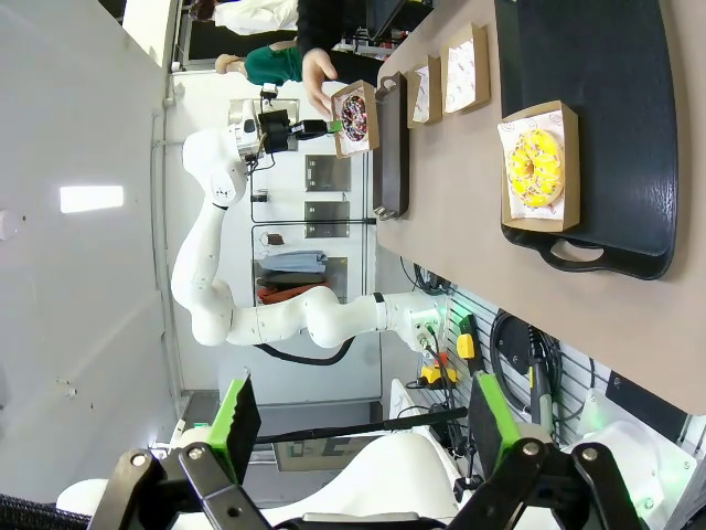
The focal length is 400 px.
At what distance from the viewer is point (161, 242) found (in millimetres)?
3903

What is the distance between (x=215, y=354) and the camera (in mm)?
4429

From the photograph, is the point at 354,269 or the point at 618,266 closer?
the point at 618,266

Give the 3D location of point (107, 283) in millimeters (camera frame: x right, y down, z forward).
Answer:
(-1960, 70, 2707)

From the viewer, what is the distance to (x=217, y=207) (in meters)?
0.840

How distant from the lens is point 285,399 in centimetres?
456.5

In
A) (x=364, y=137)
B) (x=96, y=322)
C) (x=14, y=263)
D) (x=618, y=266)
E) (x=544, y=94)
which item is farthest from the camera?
(x=96, y=322)

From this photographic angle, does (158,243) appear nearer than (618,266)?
No

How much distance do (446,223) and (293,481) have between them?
383.5 cm

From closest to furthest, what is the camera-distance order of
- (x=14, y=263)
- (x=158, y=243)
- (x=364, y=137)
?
1. (x=364, y=137)
2. (x=14, y=263)
3. (x=158, y=243)

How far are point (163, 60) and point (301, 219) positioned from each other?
2421 mm

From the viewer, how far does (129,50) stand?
2.770 metres

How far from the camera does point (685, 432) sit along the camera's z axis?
1.156ft

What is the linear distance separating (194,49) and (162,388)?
3.875 metres

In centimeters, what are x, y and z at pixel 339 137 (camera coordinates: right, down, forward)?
(-4.1, -28.9, 81.3)

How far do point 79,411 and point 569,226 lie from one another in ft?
9.262

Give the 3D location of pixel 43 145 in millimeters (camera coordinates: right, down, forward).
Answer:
(-1841, -754, 1734)

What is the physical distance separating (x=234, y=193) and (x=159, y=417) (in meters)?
3.699

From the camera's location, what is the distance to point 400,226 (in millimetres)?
1063

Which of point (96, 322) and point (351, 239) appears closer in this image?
point (96, 322)

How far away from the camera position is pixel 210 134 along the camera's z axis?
30.54 inches

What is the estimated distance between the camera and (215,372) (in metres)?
4.468

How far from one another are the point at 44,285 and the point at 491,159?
2385 mm
